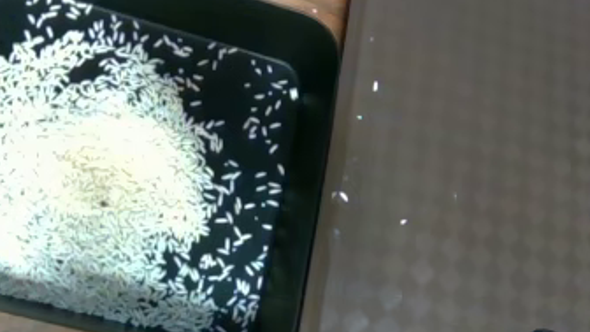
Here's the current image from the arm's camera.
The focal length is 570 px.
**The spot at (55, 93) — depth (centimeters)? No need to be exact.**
30 centimeters.

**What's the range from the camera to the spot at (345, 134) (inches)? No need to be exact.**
Its depth is about 14 inches.

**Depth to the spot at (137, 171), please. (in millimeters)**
297 millimeters or so.

